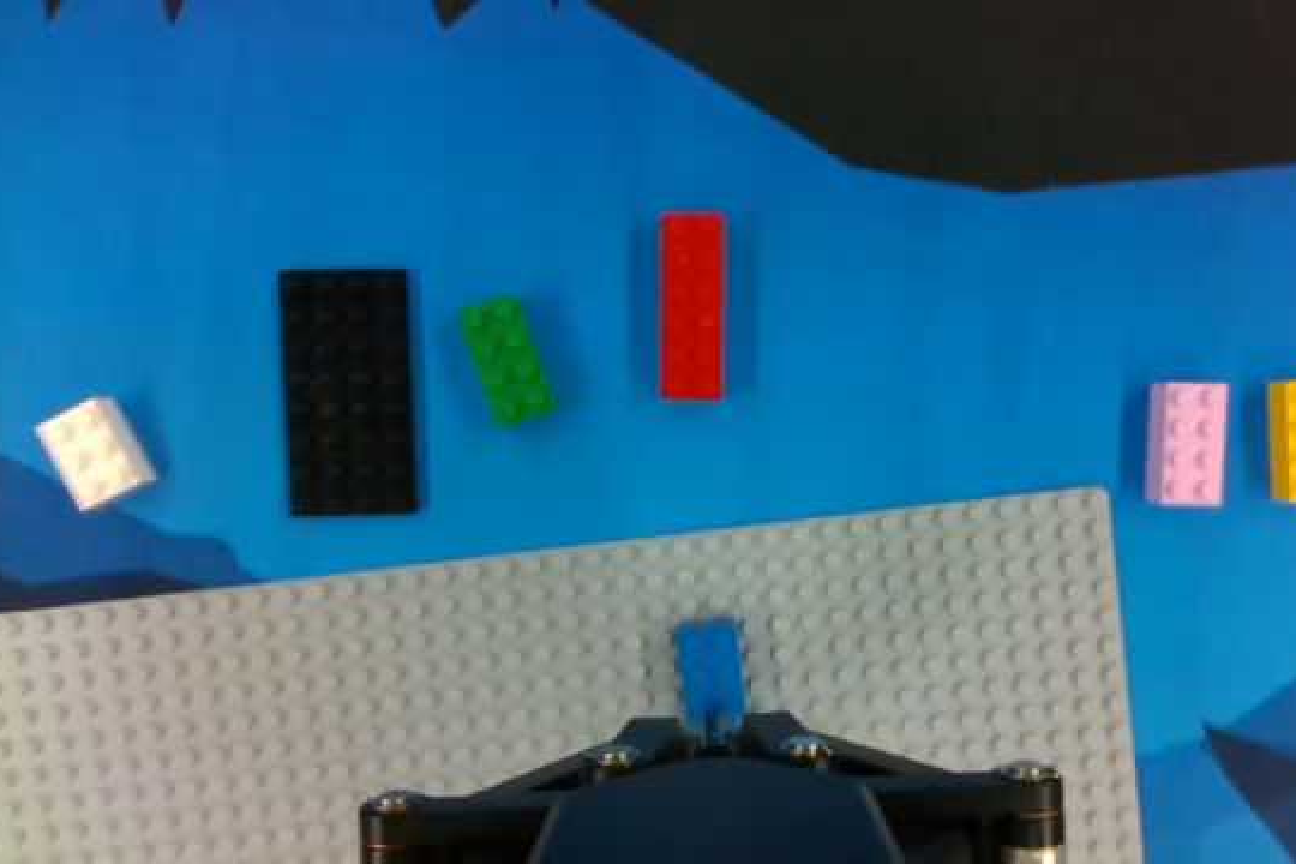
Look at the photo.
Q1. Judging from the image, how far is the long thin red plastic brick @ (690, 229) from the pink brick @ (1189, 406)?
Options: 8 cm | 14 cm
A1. 14 cm

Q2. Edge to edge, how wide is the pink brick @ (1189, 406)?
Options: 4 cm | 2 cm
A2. 2 cm

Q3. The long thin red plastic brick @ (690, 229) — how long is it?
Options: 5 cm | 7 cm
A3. 5 cm

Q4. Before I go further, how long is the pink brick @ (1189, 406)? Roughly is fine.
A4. 3 cm.

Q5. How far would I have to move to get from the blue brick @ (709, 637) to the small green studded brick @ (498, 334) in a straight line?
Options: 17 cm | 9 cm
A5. 9 cm

